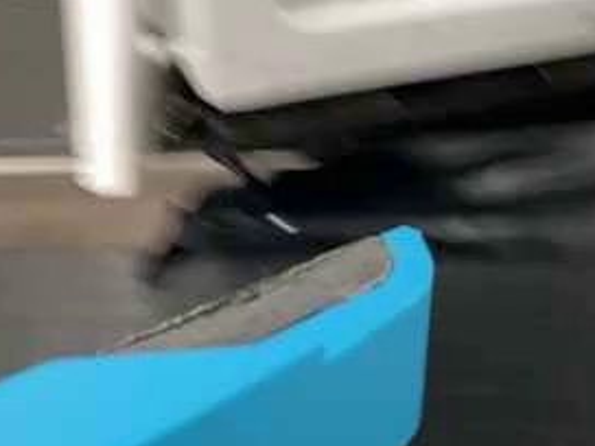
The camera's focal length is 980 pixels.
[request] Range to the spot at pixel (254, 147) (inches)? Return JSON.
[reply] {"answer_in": 18.3}
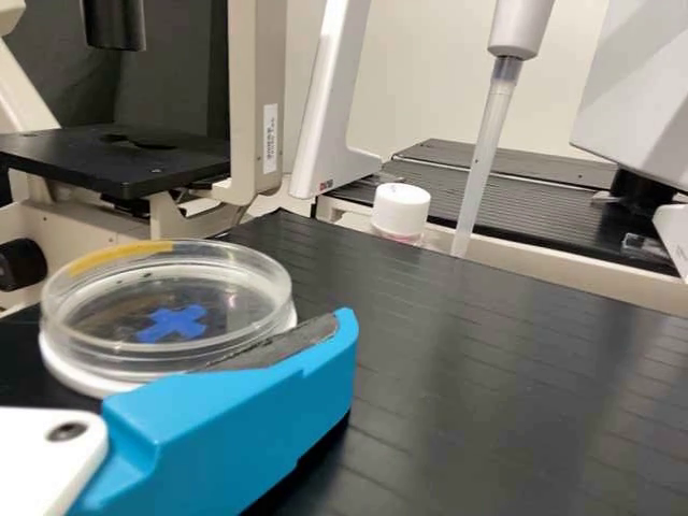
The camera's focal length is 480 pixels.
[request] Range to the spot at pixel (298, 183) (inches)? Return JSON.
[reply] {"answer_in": 14.6}
